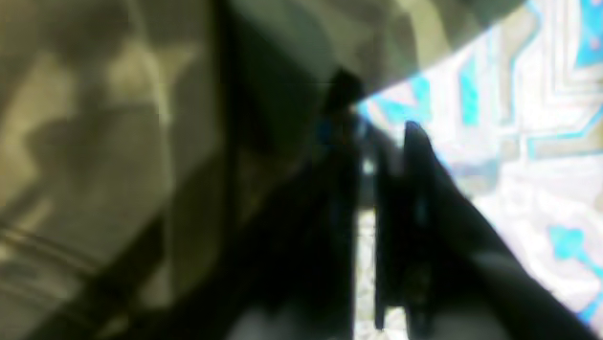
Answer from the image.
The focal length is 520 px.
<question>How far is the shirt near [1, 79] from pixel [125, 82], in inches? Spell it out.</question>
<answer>one inch</answer>
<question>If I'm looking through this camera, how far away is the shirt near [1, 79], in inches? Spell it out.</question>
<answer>five inches</answer>
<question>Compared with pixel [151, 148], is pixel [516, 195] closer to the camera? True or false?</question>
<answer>false</answer>
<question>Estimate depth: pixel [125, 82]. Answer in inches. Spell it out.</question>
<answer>five inches</answer>
